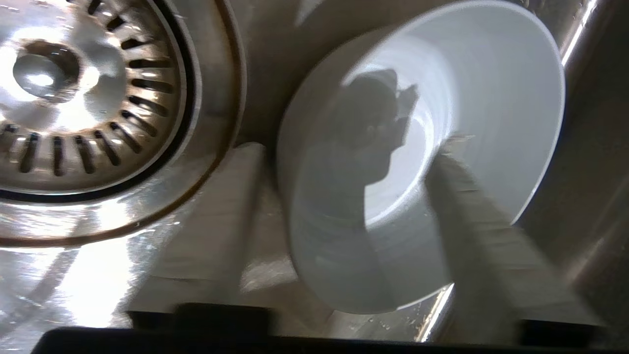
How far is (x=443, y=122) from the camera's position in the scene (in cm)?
18.0

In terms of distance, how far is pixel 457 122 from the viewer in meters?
0.179

